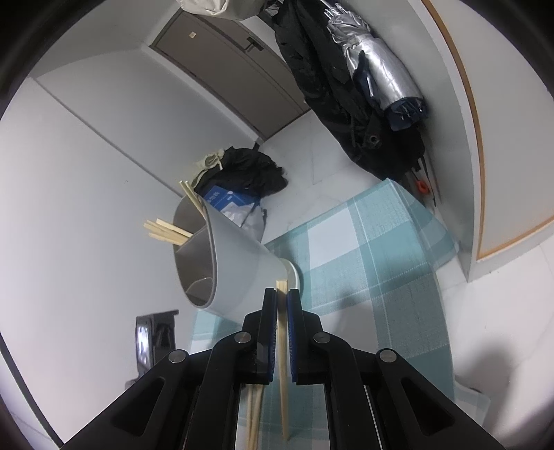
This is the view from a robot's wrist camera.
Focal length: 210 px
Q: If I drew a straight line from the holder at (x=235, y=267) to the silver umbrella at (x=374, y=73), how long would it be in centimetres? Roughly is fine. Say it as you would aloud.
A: thirty-one centimetres
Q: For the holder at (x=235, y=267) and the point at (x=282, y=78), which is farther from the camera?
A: the point at (x=282, y=78)
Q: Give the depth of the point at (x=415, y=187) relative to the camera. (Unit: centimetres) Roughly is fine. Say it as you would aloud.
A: sixty-eight centimetres
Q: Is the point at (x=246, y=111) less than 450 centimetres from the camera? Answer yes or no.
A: yes
